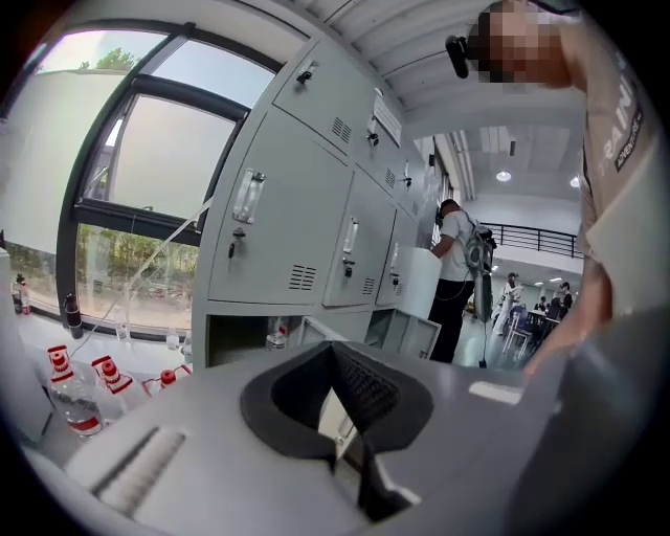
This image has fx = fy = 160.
### Where along the depth axis is point <455, 162>, counting from the camera? In centimetres, please.
The depth is 391.3 cm.

### Please tell me the depth of the lockers near <293, 209> as seen from the camera. In centimetres, please.
Maybe 34.3 cm.

### Taking point <393, 319> as the closer one, how much farther is point <426, 135>? In centimetres, please.
I'd say 49.6 cm.

### Point <284, 124> vs point <358, 180>: is the first one farther from the camera? True or false?
false

### Under 200 cm from the camera, point <452, 138>? True or false?
false

### I need the actual distance from the lockers near <293, 209> to point <358, 180>, not the on-screen one. In centimetres, please.
Estimated: 25.1 cm.

### Say whether point <339, 119> is located less than 30 cm from the camera that shot this. True or false?
false

### What is the true 3D distance from point <284, 124> to point <452, 138>? In centimetres, please.
That's roughly 579.5 cm.

